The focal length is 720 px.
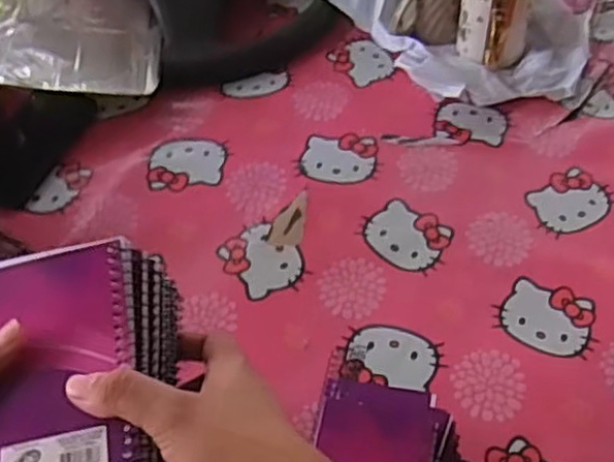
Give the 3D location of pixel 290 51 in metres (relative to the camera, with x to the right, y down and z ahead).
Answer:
(-0.019, -0.214, 0.884)

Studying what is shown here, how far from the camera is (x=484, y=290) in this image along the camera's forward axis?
0.654 meters

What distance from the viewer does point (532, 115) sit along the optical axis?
2.590 ft

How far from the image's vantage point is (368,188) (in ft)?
2.418

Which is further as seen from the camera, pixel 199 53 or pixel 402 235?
pixel 199 53

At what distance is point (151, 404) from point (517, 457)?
0.337 metres

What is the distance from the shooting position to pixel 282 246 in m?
0.697

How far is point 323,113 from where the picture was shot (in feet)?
2.660

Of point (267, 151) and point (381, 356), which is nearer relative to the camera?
point (381, 356)

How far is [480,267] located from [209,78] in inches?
15.37

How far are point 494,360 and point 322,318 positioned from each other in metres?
0.155

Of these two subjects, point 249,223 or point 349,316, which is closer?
point 349,316

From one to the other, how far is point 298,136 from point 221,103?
0.355 feet

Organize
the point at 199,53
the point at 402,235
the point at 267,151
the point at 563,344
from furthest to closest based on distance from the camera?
the point at 199,53 → the point at 267,151 → the point at 402,235 → the point at 563,344

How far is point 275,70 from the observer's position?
864 mm

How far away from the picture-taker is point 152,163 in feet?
2.524

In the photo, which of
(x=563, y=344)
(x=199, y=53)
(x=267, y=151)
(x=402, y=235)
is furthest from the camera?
(x=199, y=53)

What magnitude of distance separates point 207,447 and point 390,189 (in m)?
0.453

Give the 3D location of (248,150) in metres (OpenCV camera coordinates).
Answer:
(-0.062, -0.085, 0.782)

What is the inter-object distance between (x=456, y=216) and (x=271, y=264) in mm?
187

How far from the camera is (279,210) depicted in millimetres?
727

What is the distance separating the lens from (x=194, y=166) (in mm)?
768

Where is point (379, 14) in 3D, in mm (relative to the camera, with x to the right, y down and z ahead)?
(88, -261, 895)
